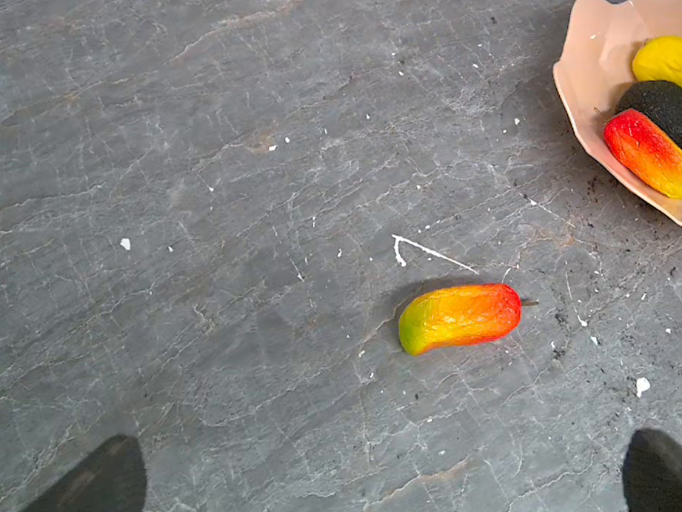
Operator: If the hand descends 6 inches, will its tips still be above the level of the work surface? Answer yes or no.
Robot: Yes.
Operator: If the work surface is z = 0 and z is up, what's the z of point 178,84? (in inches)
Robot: 0.0 inches.
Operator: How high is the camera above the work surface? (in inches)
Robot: 13.6 inches.
